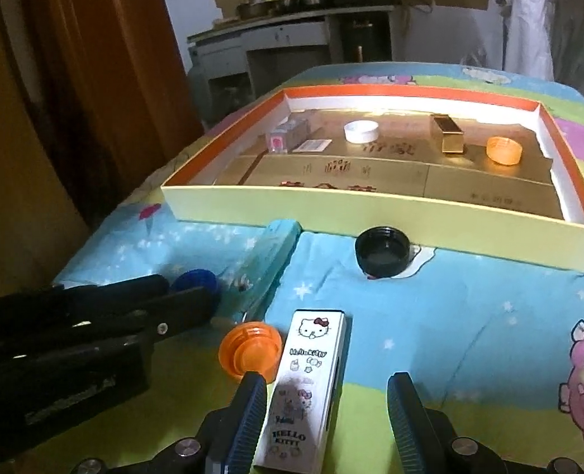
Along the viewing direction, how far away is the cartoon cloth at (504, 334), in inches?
5.3 inches.

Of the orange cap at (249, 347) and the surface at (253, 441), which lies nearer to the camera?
The surface at (253, 441).

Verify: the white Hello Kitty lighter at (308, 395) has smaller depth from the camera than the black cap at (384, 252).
Yep.

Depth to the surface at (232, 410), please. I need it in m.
0.087 metres.

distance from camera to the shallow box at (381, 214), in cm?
18.7 centimetres.

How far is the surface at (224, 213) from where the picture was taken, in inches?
9.5 inches.

